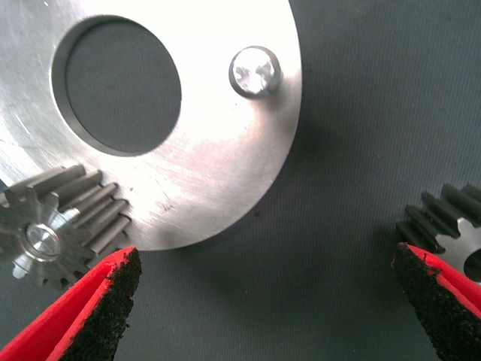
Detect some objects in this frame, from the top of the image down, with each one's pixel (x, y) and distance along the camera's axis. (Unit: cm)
round metal plate: [225, 150], 11.1 cm
silver metal gear: [56, 224], 9.6 cm
silver metal gear: [449, 228], 9.7 cm

